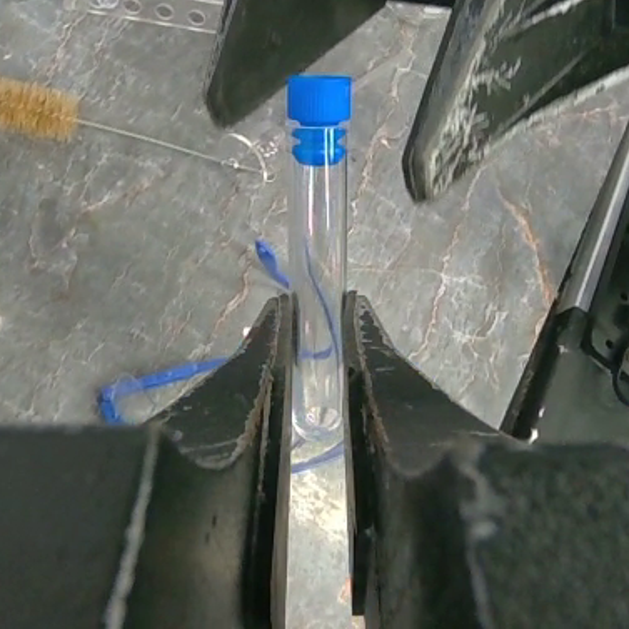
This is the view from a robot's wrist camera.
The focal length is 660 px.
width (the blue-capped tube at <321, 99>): 0.5in
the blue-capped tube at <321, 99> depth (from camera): 4.9in
